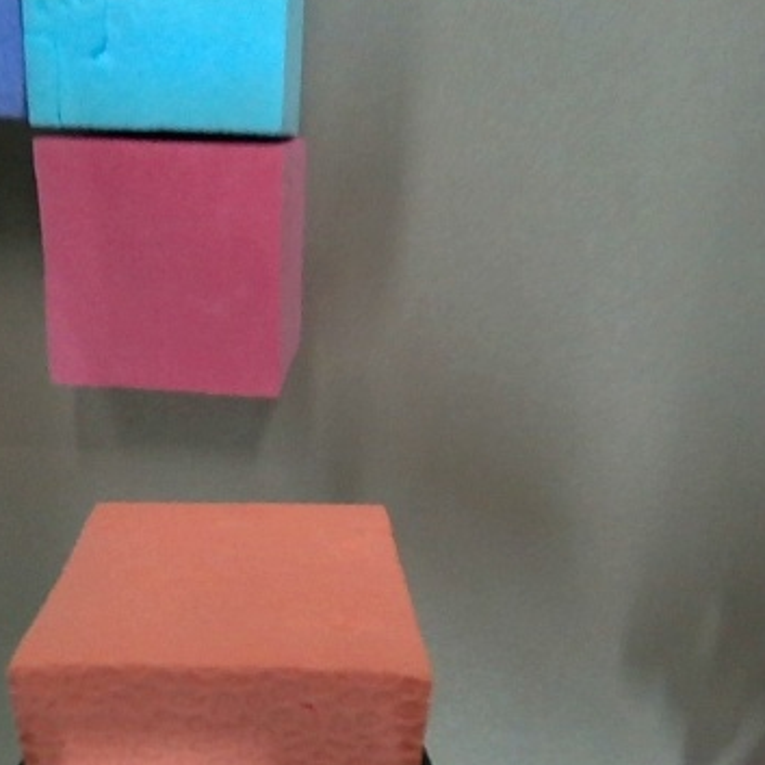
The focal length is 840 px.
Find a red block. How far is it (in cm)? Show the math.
Pixel: (174, 235)
Endpoints: (167, 388), (170, 139)
Size in pixels = √((170 - 167)² + (388 - 139)²) = 249 px
True size ≈ 5.8 cm
Depth = focal length · true size / size in pixels = 840 · 5.8 / 249 = 19.6 cm
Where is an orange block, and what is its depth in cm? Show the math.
Pixel: (222, 675)
Endpoints: (22, 738), (421, 738)
Size in pixels = 421 - 22 = 399 px
True size ≈ 5.8 cm
Depth = focal length · true size / size in pixels = 840 · 5.8 / 399 = 12.2 cm
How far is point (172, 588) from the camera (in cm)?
13.8
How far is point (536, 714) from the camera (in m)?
0.308
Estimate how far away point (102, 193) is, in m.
0.192
